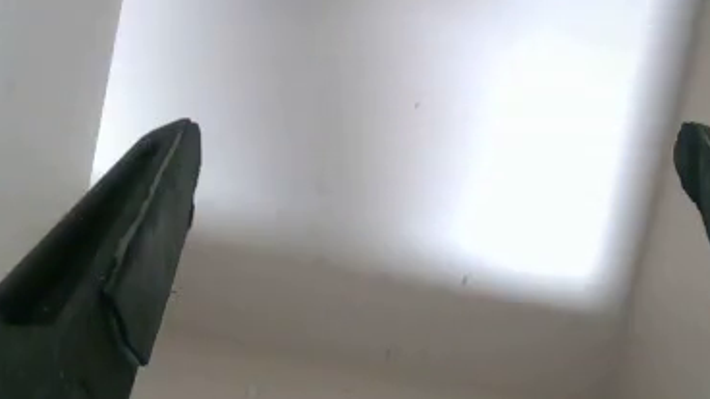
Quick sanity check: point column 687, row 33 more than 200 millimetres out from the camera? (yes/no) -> Yes.
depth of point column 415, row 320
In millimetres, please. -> I'd say 383 millimetres.
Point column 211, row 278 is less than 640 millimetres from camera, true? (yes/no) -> Yes.
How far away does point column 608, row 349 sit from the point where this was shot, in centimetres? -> Looks like 37.9 centimetres.
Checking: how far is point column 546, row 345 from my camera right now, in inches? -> I'd estimate 15.1 inches.
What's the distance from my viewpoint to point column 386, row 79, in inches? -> Its depth is about 13.8 inches.
